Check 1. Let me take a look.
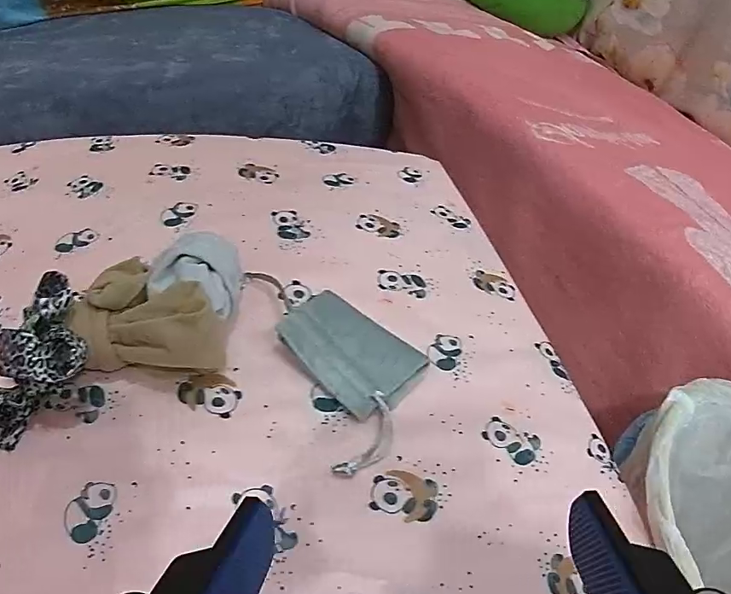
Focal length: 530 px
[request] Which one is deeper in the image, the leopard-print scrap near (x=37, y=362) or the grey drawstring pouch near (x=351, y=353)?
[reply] the grey drawstring pouch
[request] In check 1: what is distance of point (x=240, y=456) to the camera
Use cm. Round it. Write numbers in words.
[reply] twenty-five centimetres
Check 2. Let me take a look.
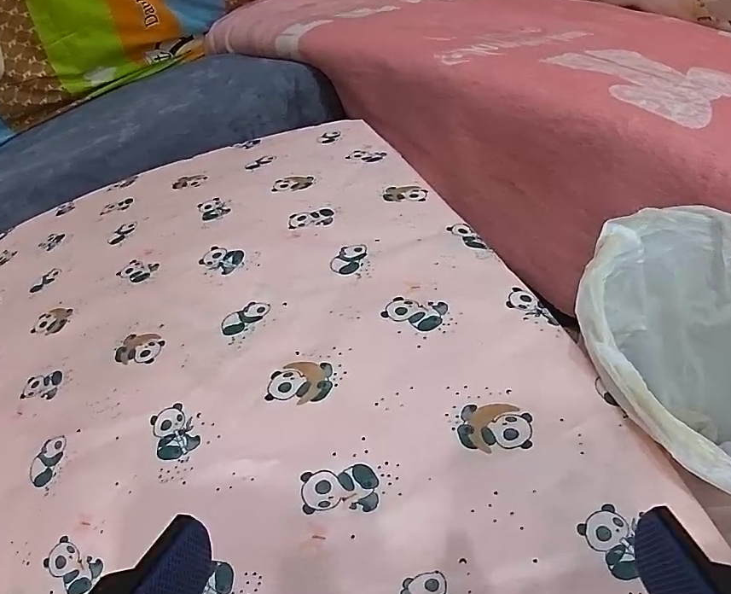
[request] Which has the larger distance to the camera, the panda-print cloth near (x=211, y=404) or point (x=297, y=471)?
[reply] the panda-print cloth near (x=211, y=404)
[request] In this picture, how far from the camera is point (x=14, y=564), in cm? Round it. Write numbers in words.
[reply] twenty centimetres
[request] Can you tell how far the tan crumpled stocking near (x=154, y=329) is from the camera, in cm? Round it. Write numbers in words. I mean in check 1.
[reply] twenty-four centimetres
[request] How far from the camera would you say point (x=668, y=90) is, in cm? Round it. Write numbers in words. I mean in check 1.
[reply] one hundred one centimetres
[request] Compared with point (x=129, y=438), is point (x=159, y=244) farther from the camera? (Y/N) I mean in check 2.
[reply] Y
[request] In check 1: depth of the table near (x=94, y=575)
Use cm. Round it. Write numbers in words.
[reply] nineteen centimetres
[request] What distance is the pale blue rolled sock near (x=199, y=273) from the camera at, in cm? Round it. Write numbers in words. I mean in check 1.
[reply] twenty-seven centimetres
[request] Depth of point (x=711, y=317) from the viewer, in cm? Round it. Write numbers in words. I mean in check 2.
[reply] thirty-seven centimetres
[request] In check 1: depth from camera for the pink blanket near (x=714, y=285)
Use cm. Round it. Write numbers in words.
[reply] forty-two centimetres
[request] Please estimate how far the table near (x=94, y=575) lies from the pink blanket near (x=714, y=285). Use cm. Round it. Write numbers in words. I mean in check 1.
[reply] fifty-three centimetres
